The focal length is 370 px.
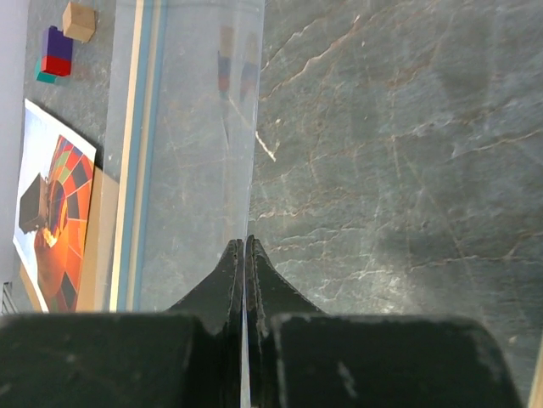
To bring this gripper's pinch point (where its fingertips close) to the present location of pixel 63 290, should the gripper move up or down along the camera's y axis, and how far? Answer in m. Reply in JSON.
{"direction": "down", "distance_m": 0.105}

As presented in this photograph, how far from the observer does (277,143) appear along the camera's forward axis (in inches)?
8.78

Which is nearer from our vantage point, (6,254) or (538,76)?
(538,76)

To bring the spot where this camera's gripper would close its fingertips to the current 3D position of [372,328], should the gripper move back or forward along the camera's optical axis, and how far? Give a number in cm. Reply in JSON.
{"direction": "back", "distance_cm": 11.6}

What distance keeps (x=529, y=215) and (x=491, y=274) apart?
26mm

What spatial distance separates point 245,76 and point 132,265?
0.22 m

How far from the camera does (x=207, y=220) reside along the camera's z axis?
272mm

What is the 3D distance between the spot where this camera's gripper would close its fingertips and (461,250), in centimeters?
8.7

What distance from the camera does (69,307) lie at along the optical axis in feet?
1.59

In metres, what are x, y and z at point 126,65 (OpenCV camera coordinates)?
(-0.152, -0.146, 0.375)

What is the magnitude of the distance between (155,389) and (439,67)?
0.17 meters

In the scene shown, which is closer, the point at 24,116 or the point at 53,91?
the point at 53,91

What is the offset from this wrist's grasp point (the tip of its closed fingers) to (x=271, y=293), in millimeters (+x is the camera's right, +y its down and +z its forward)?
(11, 4, -61)

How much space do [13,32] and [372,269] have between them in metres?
0.93

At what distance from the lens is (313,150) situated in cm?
20.5

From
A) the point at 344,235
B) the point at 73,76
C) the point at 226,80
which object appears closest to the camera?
the point at 344,235

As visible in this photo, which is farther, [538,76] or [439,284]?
[439,284]

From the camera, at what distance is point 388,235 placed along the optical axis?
173mm

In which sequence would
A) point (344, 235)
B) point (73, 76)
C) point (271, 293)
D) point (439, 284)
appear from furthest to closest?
point (73, 76) → point (344, 235) → point (439, 284) → point (271, 293)

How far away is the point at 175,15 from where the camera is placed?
0.31 m

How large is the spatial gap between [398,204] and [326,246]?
45mm

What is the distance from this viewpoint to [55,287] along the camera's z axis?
0.53 m

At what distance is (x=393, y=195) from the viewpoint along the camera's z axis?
172 millimetres

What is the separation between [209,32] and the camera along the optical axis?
279mm

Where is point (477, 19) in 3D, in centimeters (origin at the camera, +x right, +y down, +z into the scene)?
(8.2, -7.3, 15.0)

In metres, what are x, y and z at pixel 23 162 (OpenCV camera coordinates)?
(-0.490, -0.081, 0.691)

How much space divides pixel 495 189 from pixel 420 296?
53 millimetres
